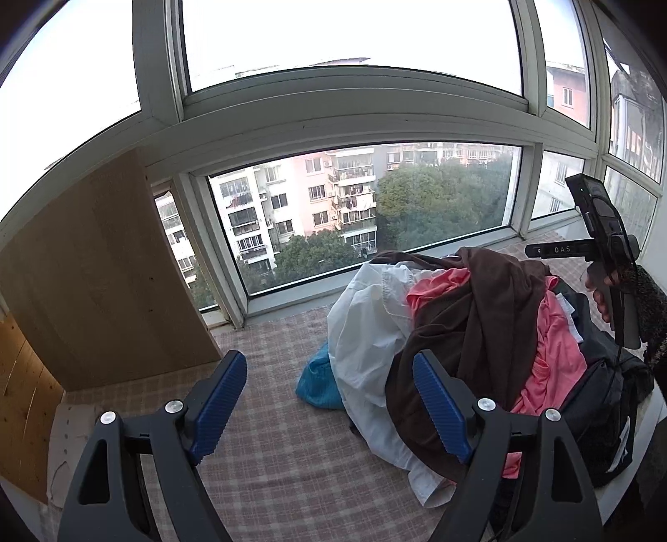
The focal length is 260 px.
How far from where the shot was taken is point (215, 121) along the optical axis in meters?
0.281

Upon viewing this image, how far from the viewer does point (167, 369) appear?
16.78 inches

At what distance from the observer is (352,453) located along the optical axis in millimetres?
302

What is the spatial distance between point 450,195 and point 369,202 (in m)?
0.233

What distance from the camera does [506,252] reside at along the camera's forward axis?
0.630 metres

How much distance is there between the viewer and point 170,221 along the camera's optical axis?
0.391 metres

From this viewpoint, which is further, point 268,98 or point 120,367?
point 120,367

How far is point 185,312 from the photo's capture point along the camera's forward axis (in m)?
0.386

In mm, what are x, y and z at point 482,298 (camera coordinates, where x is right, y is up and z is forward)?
(232, -26, 342)

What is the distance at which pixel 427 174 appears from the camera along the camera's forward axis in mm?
524

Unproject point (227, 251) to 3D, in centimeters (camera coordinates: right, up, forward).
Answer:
(-19.7, 5.6, 46.1)

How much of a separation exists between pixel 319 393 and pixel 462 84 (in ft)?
2.219

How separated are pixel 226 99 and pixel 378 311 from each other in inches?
15.92

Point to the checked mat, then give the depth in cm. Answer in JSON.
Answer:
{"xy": [266, 459], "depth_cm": 30.1}

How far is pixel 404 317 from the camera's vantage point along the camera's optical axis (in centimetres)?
35.1

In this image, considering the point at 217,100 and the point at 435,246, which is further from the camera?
the point at 435,246

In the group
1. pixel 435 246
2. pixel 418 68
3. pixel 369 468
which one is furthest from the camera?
pixel 435 246

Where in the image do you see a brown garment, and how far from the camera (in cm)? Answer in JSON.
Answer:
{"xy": [479, 317], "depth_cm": 32.2}

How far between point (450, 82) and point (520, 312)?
47.5 cm

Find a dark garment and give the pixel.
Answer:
[600,400]
